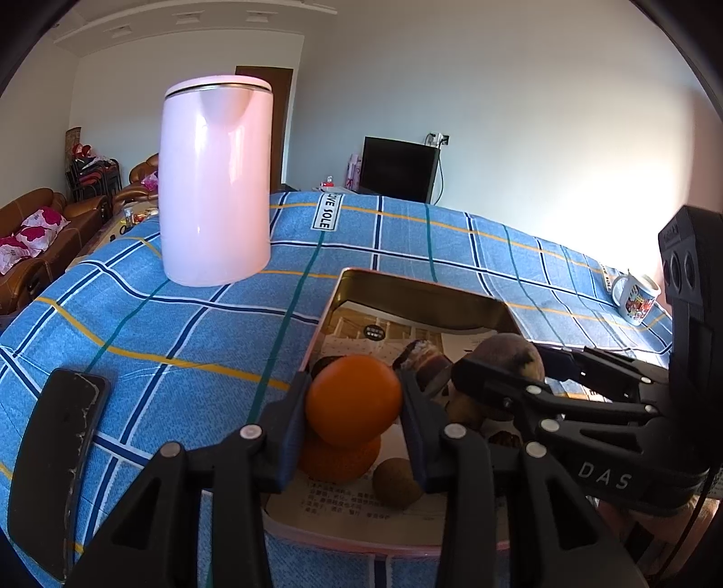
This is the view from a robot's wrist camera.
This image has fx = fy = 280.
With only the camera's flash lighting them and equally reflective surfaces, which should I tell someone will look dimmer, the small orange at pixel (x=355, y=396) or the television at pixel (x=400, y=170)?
the television
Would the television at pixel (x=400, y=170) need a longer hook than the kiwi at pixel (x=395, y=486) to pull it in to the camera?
yes
